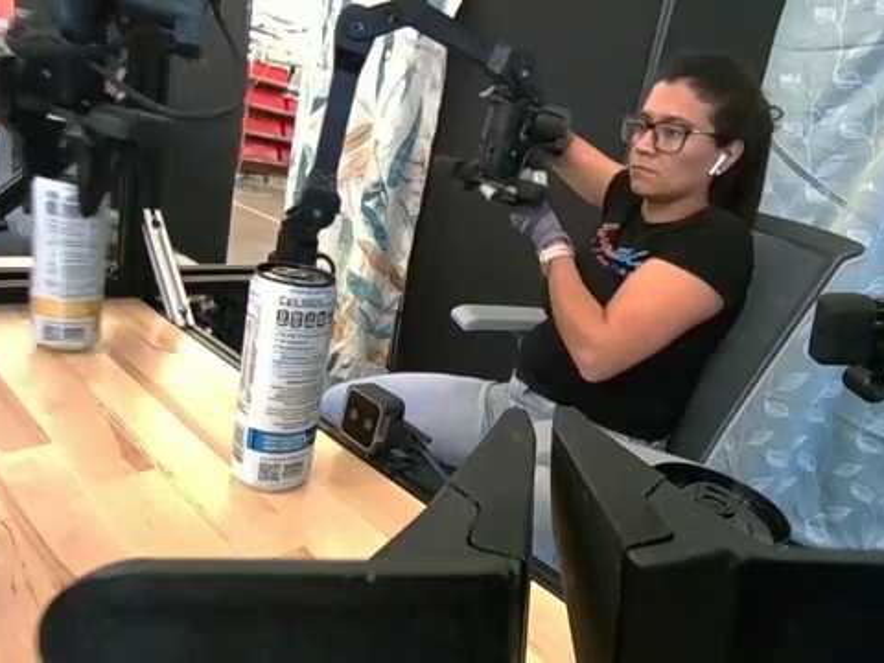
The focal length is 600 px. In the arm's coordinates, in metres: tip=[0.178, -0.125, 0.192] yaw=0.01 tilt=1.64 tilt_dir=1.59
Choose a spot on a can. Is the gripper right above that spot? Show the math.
Can: at (291, 291)
Going straight down, the gripper lands: below the picture
Offset right in the picture: about -0.128 m
Offset up in the picture: about 0.286 m
Picture right, in the arm's axes = (cos(yaw), sin(yaw)) = (cos(0.01), sin(0.01)) = (1.000, 0.010)
Picture up, in the arm's axes = (-sin(yaw), cos(yaw)) = (-0.010, 1.000)
Move = offset right * picture right + offset up * picture up = -0.128 * (1.000, 0.010) + 0.286 * (-0.010, 1.000) = (-0.131, 0.285) m
New position = tip + move = (0.178, -0.125) + (-0.131, 0.285) = (0.047, 0.160) m
Distance to move = sqrt((-0.131)^2 + 0.285^2) = 0.314 m
Lined up (within 0.02 m)? 0.314 >= 0.02, so no
